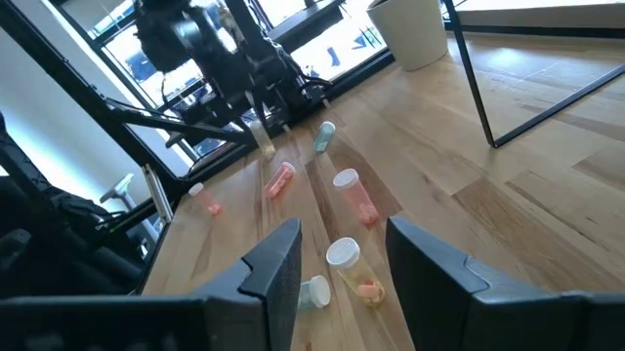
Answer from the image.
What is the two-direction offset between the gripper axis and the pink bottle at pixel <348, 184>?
The sideways and vertical offset from the gripper's axis to the pink bottle at pixel <348, 184> is 1.8 cm to the right and 6.6 cm down.
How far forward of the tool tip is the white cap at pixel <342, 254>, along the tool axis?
Approximately 11.7 cm.
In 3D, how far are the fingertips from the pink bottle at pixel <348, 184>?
About 21.4 cm from the pink bottle at pixel <348, 184>.
